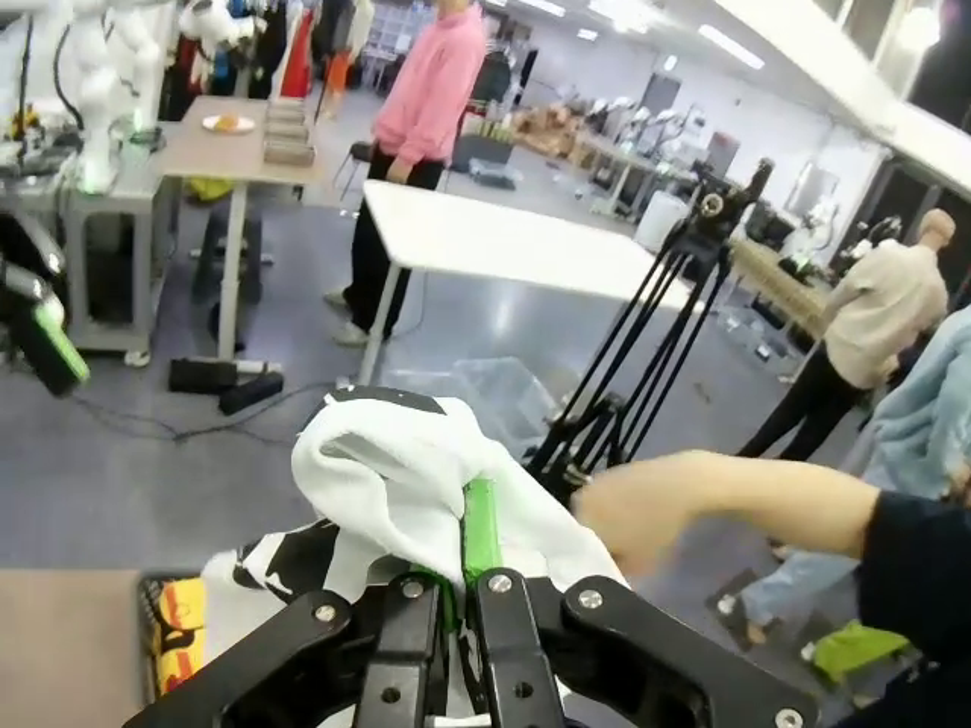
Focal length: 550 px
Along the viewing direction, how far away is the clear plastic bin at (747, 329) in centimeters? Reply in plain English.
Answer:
The camera is 424.2 centimetres from the clear plastic bin at (747, 329).
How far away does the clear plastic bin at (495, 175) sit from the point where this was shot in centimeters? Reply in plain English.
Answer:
513.5 centimetres, roughly.
